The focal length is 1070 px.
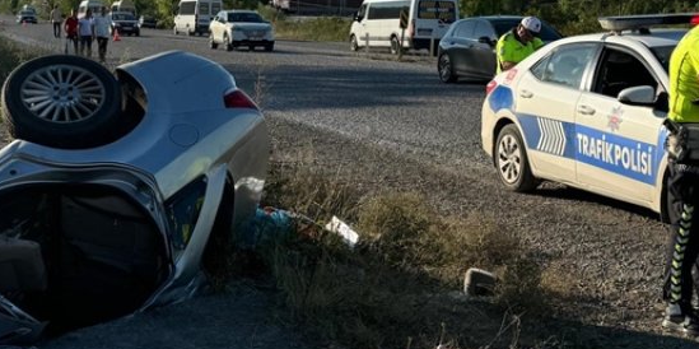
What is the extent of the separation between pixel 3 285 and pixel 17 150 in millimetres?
819

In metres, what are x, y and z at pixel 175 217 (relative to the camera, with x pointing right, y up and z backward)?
(-0.89, -0.22, -5.47)

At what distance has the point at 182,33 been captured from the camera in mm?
67353

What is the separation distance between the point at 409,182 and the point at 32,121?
5054 mm

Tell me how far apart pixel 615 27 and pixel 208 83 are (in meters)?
3.84

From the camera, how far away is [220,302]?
5.67m

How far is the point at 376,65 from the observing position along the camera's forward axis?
104 feet

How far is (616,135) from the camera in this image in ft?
26.1

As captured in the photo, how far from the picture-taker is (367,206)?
7.43 metres

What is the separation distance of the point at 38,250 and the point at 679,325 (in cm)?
338

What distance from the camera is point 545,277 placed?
6.23 meters

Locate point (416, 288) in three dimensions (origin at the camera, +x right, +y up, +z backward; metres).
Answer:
(0.37, -0.63, -5.95)

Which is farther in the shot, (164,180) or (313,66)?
(313,66)

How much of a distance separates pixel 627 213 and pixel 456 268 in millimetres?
2634

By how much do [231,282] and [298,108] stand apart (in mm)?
12079

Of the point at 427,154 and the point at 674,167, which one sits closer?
the point at 674,167

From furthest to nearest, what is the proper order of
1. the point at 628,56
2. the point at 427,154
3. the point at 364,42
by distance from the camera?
the point at 364,42
the point at 427,154
the point at 628,56

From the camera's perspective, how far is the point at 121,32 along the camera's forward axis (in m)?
61.8

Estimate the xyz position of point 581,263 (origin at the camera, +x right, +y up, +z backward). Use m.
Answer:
(1.50, -0.57, -6.93)

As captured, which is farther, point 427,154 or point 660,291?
point 427,154

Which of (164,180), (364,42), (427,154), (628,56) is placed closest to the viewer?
(164,180)

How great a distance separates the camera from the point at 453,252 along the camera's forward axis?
264 inches

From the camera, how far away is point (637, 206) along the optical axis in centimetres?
873
